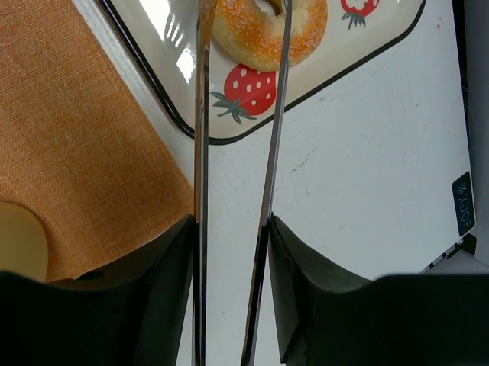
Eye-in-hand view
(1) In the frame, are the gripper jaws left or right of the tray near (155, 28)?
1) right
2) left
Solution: 1) right
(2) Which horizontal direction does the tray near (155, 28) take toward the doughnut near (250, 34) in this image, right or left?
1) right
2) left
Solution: 1) right
